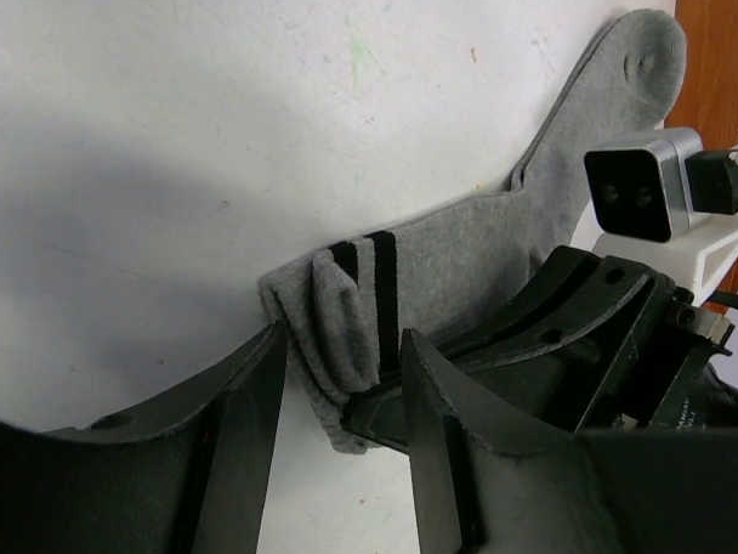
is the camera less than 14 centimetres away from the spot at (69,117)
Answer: yes
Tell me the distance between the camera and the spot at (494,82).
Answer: about 20.8 centimetres
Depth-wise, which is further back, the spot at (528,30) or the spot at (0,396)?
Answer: the spot at (528,30)
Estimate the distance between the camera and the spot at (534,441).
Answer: about 6.1 centimetres
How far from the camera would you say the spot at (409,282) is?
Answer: about 19.2 centimetres
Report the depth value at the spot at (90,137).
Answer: about 10.8 centimetres
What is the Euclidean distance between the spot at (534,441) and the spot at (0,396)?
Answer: about 11.7 centimetres
